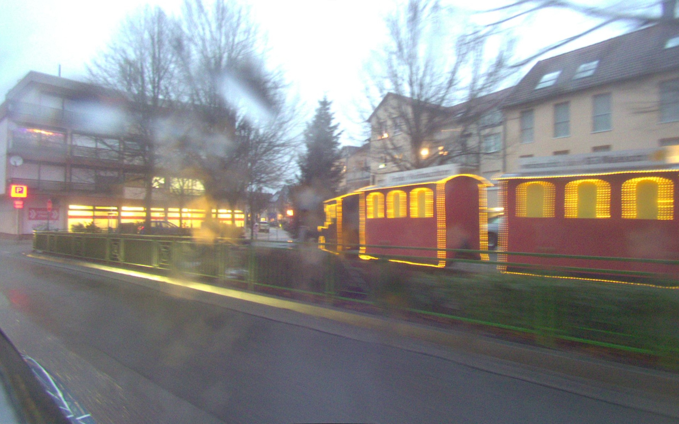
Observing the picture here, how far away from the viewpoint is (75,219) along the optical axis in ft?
102

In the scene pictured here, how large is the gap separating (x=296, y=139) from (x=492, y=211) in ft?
31.2

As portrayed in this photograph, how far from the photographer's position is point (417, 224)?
8.48 metres

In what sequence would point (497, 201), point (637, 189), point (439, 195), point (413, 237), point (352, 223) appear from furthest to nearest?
point (352, 223), point (413, 237), point (439, 195), point (497, 201), point (637, 189)

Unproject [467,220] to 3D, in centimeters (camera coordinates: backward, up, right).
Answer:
(-837, -22, 316)

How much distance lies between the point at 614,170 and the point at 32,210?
3749 centimetres

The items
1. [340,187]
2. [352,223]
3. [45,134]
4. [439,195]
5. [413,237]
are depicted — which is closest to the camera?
[439,195]

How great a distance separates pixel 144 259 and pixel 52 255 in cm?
786

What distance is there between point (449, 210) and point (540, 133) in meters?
18.0

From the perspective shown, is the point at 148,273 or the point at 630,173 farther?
the point at 148,273

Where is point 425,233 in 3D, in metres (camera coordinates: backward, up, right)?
(-8.26, -0.52, 2.13)

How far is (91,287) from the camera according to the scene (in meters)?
7.81

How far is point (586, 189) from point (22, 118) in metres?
37.2

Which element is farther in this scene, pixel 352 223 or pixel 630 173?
pixel 352 223

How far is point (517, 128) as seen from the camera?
23140mm

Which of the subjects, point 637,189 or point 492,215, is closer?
point 637,189

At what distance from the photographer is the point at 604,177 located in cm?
628

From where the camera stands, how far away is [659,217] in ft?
19.2

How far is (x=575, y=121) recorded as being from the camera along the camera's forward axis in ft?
67.3

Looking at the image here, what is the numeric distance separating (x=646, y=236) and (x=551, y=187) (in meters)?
1.62

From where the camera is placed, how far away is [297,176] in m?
18.3

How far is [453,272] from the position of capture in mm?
8496

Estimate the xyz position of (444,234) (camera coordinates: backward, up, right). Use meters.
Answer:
(-7.84, -0.52, 2.45)
